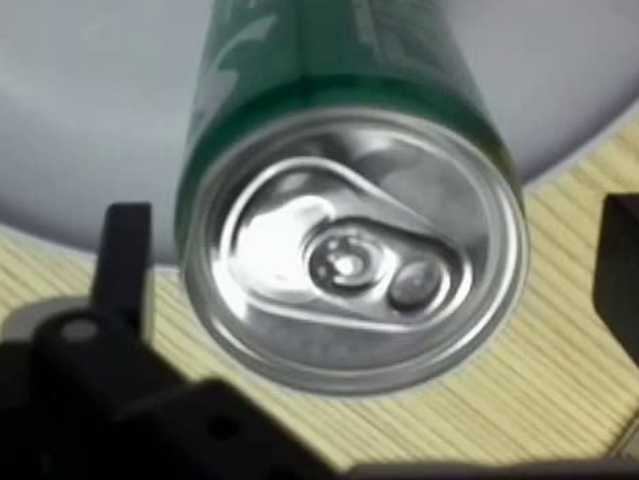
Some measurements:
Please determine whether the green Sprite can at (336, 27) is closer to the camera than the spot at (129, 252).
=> Nope
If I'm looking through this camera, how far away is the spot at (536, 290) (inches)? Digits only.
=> 11.4
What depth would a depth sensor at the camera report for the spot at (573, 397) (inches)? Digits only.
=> 12.1
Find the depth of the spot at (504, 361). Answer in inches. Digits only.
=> 11.9
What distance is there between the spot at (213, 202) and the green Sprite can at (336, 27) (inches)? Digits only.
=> 1.6
